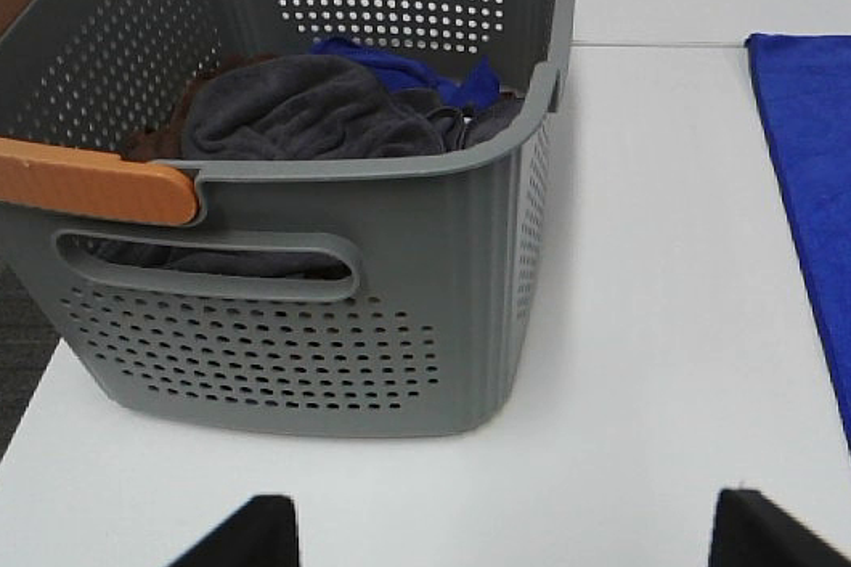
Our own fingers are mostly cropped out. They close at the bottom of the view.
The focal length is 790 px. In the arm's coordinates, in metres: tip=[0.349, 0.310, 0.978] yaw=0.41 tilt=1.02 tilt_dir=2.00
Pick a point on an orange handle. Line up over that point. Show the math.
Orange handle: pixel (85, 180)
Going straight down, the gripper lands: below the image
Error right in the image ≈ -0.143 m
Error up in the image ≈ 0.163 m
Image right, in the arm's axes = (cos(yaw), sin(yaw)) = (cos(0.41), sin(0.41)) = (0.917, 0.399)
Image up, in the arm's axes = (-sin(yaw), cos(yaw)) = (-0.399, 0.917)
Move = error right · image right + error up · image up = -0.143 · (0.917, 0.399) + 0.163 · (-0.399, 0.917) = (-0.196, 0.092) m
Goal = tip + move = (0.349, 0.310) + (-0.196, 0.092) = (0.153, 0.402) m
Distance to move = √((-0.196)² + 0.092²) = 0.217 m
Lined up before moving (within 0.02 m)? 0.217 ≥ 0.02, so no
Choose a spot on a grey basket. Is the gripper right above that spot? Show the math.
Grey basket: pixel (313, 312)
Going straight down, the gripper lands: below the image
Error right in the image ≈ -0.079 m
Error up in the image ≈ 0.165 m
Image right, in the arm's axes = (cos(yaw), sin(yaw)) = (cos(0.41), sin(0.41)) = (0.917, 0.399)
Image up, in the arm's axes = (-sin(yaw), cos(yaw)) = (-0.399, 0.917)
Move = error right · image right + error up · image up = -0.079 · (0.917, 0.399) + 0.165 · (-0.399, 0.917) = (-0.138, 0.120) m
Goal = tip + move = (0.349, 0.310) + (-0.138, 0.120) = (0.211, 0.430) m
Distance to move = √((-0.138)² + 0.120²) = 0.183 m
Lined up (within 0.02 m)? 0.183 ≥ 0.02, so no
